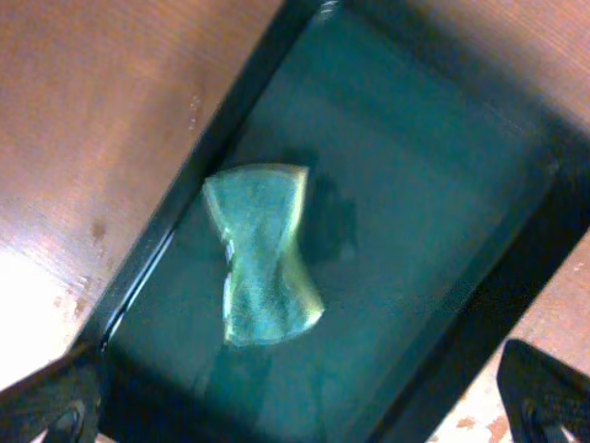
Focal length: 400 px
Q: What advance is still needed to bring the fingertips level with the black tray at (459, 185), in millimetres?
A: approximately 152 millimetres
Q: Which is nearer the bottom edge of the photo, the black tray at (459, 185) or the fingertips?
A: the fingertips
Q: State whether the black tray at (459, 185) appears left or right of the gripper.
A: right
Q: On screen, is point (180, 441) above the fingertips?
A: no
